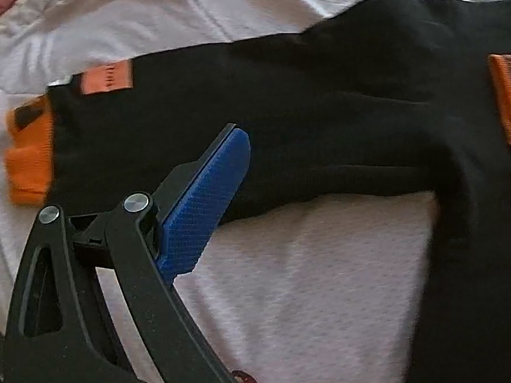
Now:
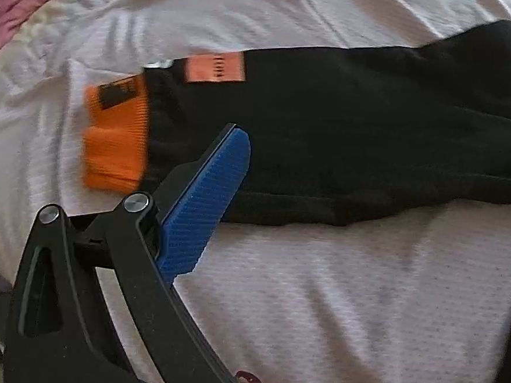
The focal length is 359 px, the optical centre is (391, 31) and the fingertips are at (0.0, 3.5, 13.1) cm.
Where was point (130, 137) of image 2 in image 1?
[39, 153]
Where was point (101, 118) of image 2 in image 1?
[19, 139]
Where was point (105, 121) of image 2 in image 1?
[21, 141]
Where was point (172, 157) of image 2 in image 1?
[70, 168]
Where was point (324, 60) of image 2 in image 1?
[205, 57]
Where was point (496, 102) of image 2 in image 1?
[381, 82]
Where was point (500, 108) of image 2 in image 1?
[386, 88]
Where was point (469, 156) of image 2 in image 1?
[343, 145]
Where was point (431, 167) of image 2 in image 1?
[302, 160]
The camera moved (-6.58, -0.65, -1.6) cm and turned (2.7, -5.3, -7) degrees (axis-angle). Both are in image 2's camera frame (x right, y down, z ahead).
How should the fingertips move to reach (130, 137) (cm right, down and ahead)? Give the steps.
Same point in image 1: (39, 153)
Lens distortion: too large to triangulate
Estimated depth ≈ 17.1 cm
Right of the camera ≈ -16.2 cm
Down from the camera ≈ 6.6 cm
From the fingertips = (right, down, depth) − fingertips = (-16.2, 6.6, 17.1) − (0.0, 3.5, 13.1) = (-16.2, 3.1, 4.0) cm
If I closed now, would that point be between the fingertips? no
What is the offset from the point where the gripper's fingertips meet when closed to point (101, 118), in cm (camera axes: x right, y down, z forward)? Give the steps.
Same point in image 1: (19, 139)
Lens distortion: too large to triangulate
Estimated depth ≈ 17.3 cm
Right of the camera ≈ -19.1 cm
Down from the camera ≈ 5.8 cm
From the fingertips = (right, down, depth) − fingertips = (-19.1, 5.8, 17.3) − (0.0, 3.5, 13.1) = (-19.1, 2.3, 4.2) cm
If I closed now, would that point be between the fingertips? no
